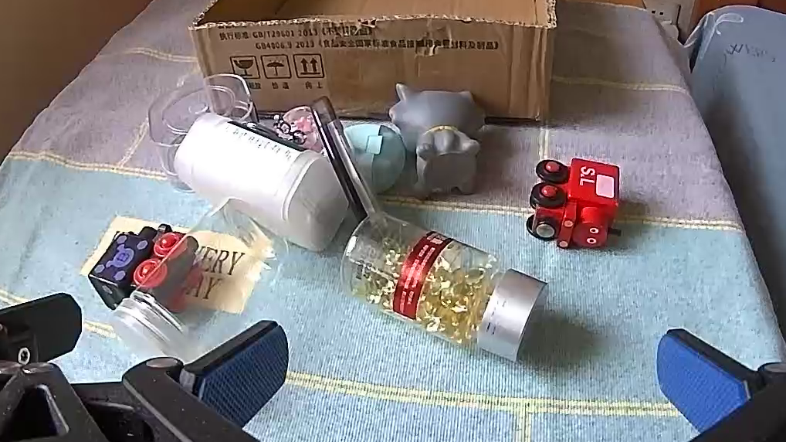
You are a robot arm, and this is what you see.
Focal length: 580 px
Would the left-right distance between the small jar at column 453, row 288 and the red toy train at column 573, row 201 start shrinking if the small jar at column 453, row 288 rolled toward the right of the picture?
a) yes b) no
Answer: a)
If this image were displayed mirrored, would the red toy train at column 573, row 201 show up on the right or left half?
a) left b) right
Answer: a)
